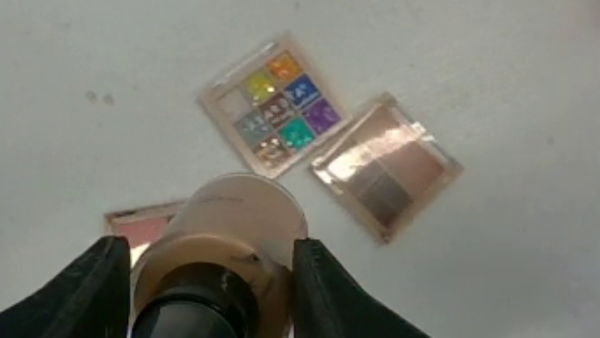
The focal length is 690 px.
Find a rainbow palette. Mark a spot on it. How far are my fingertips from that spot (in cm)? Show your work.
Where the fingertips would meet: pixel (208, 253), depth ~ 14.9 cm
Rainbow palette: pixel (271, 106), depth ~ 42.2 cm
Forward = object depth - fingertip depth = 42.2 - 14.9 = 27.3 cm
Right of the fingertips ~ 2.8 cm
Down from the fingertips ~ -6.0 cm
Total distance = sqrt(forward**2 + right**2 + down**2) = sqrt(27.3**2 + 2.8**2 + (-6.0)**2) = 28.1 cm
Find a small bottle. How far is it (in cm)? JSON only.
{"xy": [213, 282], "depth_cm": 13.5}
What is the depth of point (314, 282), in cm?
11.4
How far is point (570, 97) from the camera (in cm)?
43.0
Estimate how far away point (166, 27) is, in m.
0.437
